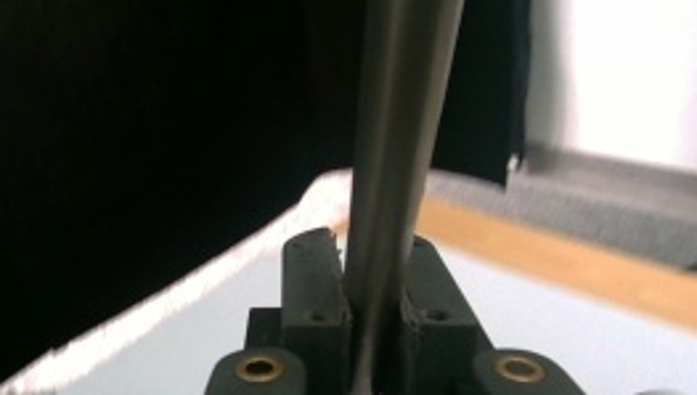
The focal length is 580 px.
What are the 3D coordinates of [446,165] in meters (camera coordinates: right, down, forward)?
(0.265, -0.084, 1.619)

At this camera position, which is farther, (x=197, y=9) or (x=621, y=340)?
(x=197, y=9)

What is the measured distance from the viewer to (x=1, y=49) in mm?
959

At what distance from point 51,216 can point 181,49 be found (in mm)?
440

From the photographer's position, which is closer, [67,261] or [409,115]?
[409,115]

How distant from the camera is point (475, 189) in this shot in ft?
6.424

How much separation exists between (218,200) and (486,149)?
0.692 meters

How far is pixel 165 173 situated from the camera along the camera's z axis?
127.2 centimetres

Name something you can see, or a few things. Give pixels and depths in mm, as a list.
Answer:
- knife (393, 176): 71 mm

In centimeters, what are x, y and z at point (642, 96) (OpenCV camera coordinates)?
(83.6, -28.4, 173.7)

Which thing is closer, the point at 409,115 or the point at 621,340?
the point at 409,115

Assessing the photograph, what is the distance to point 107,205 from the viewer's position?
1.177 metres

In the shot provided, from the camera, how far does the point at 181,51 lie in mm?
1230

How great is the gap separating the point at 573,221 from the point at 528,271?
128.7cm

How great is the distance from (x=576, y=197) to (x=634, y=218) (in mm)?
190

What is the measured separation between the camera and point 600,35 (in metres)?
1.753

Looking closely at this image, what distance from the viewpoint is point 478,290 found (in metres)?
0.477

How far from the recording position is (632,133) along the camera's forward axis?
1.807 m
